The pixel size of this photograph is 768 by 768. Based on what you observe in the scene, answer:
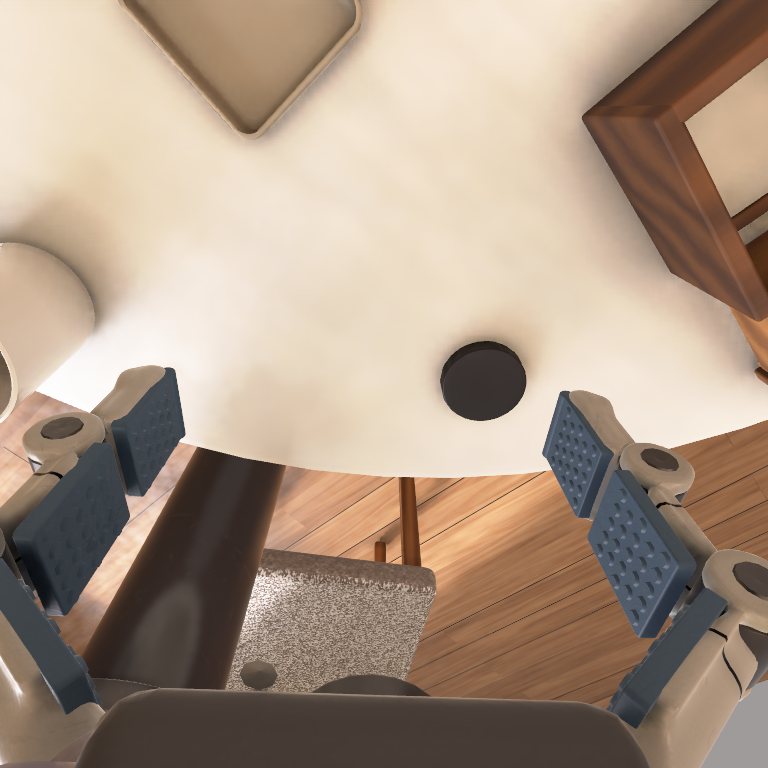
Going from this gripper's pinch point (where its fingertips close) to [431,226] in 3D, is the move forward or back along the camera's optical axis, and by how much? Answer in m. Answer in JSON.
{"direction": "forward", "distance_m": 0.162}

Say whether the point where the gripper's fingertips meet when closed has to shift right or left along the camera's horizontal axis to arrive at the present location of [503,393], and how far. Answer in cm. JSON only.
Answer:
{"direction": "right", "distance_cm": 9.1}

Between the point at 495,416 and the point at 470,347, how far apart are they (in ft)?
0.19

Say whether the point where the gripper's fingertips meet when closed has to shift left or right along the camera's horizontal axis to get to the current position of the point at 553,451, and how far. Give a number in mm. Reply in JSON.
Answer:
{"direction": "right", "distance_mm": 53}

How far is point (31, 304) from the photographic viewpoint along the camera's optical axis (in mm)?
271

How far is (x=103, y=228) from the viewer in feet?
0.99

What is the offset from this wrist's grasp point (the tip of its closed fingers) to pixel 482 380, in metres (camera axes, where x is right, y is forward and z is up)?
(0.074, 0.202, 0.010)

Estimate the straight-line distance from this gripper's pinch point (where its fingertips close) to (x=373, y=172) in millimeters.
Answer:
199

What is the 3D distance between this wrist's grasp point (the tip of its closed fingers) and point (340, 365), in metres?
0.21

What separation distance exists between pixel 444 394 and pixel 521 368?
0.06 m

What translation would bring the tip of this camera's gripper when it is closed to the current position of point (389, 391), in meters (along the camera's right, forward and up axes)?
(0.009, 0.222, 0.002)

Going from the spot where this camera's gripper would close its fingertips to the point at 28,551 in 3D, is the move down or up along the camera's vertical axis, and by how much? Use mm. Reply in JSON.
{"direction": "down", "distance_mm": 21}

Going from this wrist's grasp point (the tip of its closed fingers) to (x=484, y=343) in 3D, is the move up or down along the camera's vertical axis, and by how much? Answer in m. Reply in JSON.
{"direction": "up", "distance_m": 0.036}

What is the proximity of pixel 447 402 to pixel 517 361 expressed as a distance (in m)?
0.06

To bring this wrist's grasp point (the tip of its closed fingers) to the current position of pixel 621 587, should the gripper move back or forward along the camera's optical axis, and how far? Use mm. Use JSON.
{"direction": "back", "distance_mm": 38}

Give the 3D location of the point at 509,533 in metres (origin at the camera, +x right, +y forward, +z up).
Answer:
(0.385, 1.478, -0.459)

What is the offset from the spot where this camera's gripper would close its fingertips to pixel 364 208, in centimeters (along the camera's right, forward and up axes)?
(-0.8, 15.7, 11.6)

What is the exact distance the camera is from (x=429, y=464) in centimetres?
39.6

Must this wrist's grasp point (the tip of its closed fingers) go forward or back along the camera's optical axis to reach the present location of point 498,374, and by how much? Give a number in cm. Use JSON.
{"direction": "forward", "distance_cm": 20.0}

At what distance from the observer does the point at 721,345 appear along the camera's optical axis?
34.3 centimetres
